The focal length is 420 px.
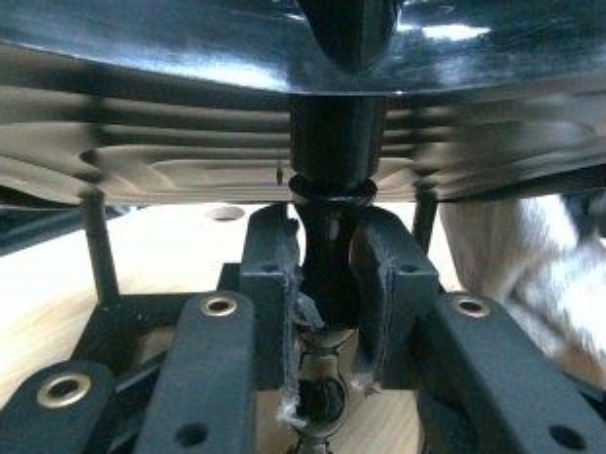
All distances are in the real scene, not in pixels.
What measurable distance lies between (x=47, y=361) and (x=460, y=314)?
308 millimetres

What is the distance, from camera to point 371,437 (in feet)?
0.821

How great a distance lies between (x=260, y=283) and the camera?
0.255 feet

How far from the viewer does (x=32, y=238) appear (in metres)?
1.652

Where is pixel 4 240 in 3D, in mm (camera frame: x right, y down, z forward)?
(-1190, 54, 1616)

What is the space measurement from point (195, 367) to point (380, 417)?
0.778ft

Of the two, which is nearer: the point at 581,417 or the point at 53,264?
the point at 581,417

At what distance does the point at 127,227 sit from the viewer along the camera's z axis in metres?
0.481

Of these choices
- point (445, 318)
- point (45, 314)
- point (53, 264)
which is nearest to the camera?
point (445, 318)

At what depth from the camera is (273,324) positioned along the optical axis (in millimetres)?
79

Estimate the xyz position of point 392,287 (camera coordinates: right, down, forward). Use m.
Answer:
(0.016, 0.011, 0.078)

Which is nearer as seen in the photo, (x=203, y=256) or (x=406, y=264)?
(x=406, y=264)

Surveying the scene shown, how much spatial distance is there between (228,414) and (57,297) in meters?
0.368

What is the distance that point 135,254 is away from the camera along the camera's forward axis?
0.425 m

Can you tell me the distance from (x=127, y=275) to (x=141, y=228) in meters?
0.099

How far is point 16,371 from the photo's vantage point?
0.278 metres

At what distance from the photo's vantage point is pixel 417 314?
7.9cm
